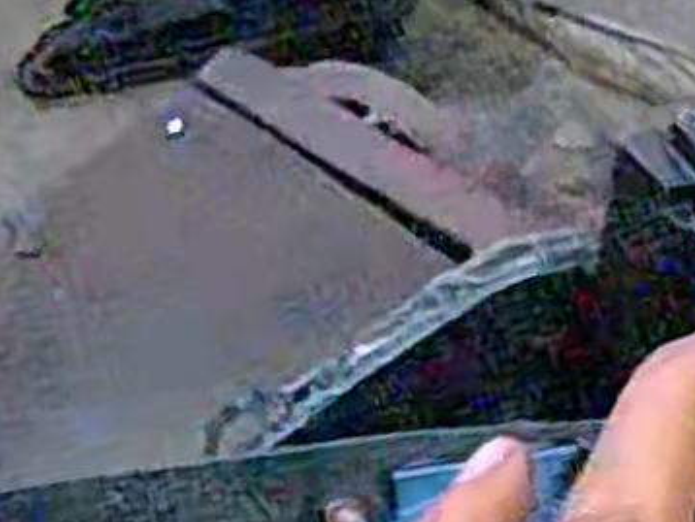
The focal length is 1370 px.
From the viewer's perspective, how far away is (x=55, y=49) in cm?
91.8

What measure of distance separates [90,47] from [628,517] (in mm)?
776

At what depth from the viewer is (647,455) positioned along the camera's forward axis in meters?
0.19

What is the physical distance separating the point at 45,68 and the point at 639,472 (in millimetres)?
782

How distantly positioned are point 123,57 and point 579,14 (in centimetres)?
30.2

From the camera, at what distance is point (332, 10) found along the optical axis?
0.90 m

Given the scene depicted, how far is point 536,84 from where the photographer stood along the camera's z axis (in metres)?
0.88

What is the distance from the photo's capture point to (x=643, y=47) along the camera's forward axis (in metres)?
0.88

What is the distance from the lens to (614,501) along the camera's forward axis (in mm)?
184

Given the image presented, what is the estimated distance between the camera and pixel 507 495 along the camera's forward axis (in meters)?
0.21

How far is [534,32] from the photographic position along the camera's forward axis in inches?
35.26

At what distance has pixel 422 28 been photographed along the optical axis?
90.2 centimetres

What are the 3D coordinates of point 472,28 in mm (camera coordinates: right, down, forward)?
(83, -155, 902)

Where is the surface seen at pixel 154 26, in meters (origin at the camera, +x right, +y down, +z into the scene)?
(-0.126, -0.154, 0.898)

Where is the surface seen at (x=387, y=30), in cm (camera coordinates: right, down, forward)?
(2.6, -15.3, 90.2)
